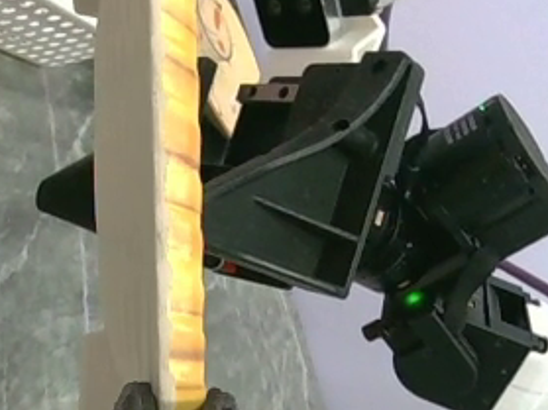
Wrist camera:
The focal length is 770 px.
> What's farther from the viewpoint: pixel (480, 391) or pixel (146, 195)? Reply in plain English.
pixel (480, 391)
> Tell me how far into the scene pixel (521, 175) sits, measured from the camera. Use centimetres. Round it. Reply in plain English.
Pixel (521, 175) sits about 36 cm away.
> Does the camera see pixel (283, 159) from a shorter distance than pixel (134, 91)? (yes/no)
No.
